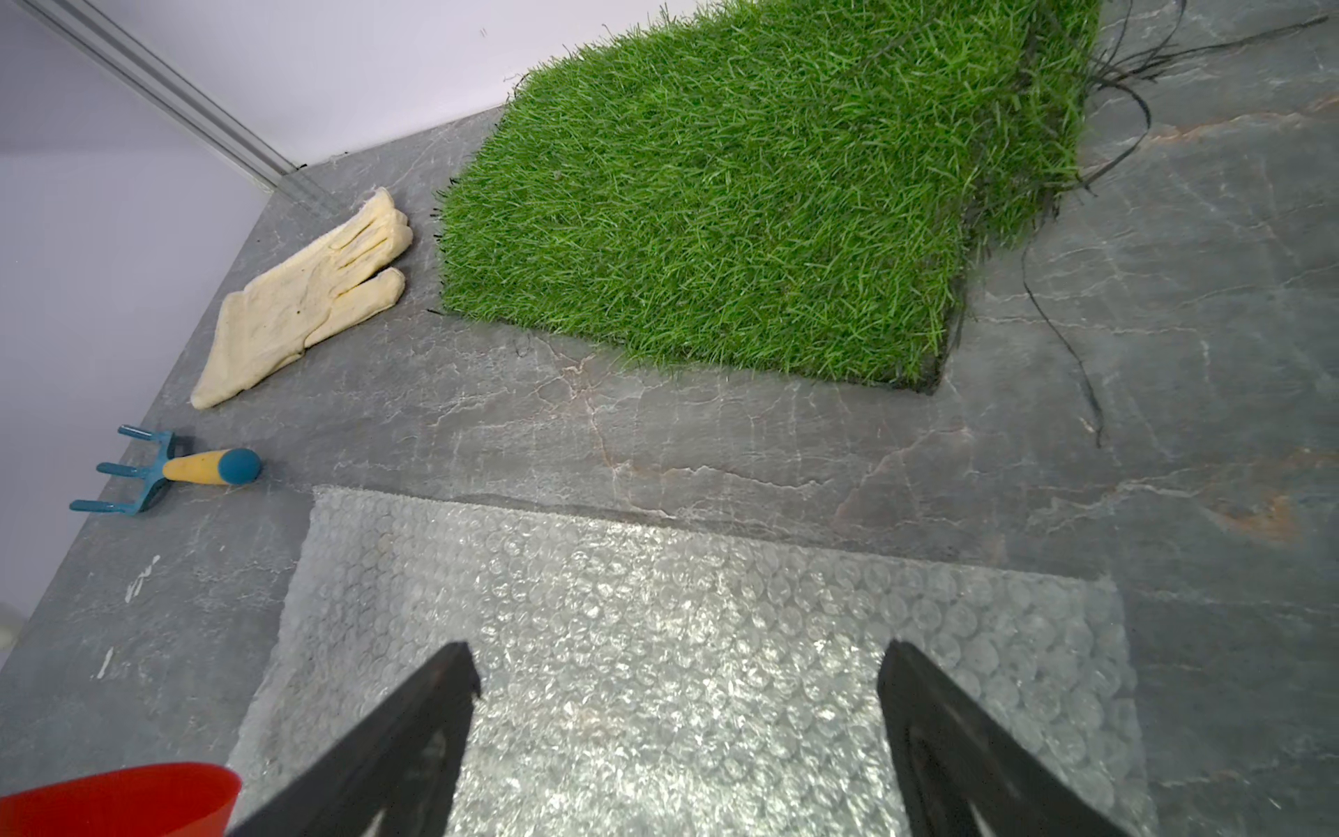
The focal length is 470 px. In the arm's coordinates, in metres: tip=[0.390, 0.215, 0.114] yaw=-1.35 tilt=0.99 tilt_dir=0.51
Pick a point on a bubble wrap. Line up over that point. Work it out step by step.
Bubble wrap: pixel (652, 615)
Spot straight below the gripper: (777, 670)
Error right in the image ≈ -0.052 m
Error up in the image ≈ 0.019 m
Image right, in the arm's axes = (cos(yaw), sin(yaw)) = (cos(-1.35), sin(-1.35)) = (0.219, -0.976)
Image up, in the arm's axes = (-sin(yaw), cos(yaw)) = (0.976, 0.219)
Move = error right · image right + error up · image up = -0.052 · (0.219, -0.976) + 0.019 · (0.976, 0.219) = (0.007, 0.055) m
New position = tip + move = (0.390, 0.215) + (0.007, 0.055) = (0.397, 0.270) m
Distance to move = √(0.007² + 0.055²) = 0.055 m
Already lined up (within 0.02 m)? 0.055 ≥ 0.02, so no
